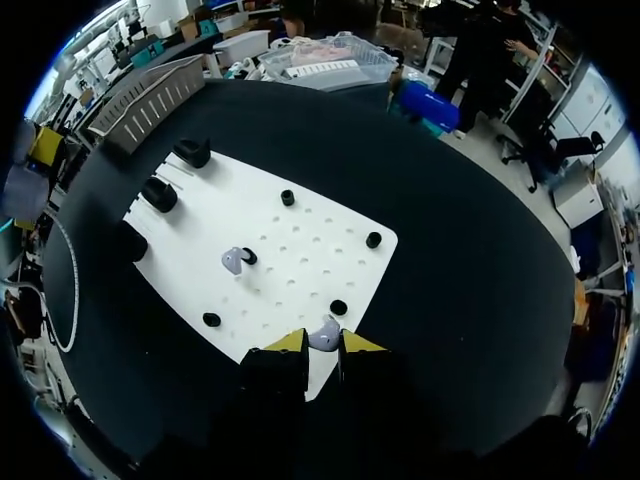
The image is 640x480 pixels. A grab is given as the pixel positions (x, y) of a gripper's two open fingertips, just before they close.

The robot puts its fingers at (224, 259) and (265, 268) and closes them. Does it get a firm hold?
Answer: Yes

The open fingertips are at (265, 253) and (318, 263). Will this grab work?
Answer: No

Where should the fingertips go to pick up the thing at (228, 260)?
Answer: [[216, 263], [274, 271]]

